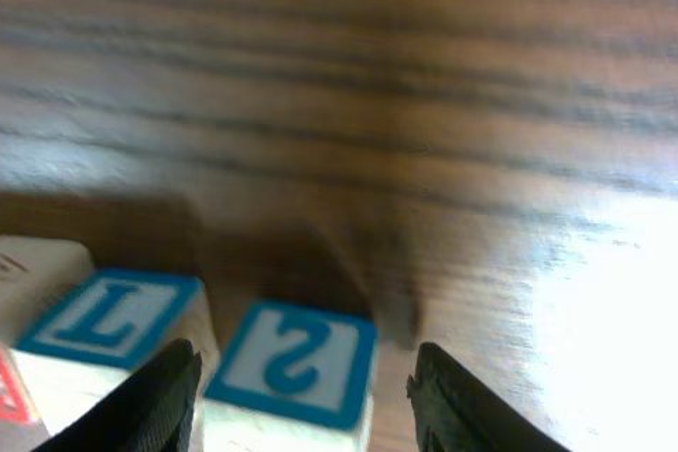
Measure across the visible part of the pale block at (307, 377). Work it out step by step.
Real span ≈ 3.0 cm
Edge pixels: (215, 377), (372, 377)
Apparent span = 372 − 215 = 157 px
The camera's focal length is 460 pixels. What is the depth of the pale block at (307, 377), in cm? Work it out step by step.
Distance = focal length × real span ÷ apparent span = 460 × 3.0 ÷ 157 = 8.8 cm
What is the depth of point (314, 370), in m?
0.090
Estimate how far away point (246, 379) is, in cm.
8.8
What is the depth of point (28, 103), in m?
0.102
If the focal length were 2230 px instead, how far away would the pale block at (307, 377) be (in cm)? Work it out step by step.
Distance = focal length × real span ÷ apparent span = 2230 × 3.0 ÷ 157 = 42.6 cm
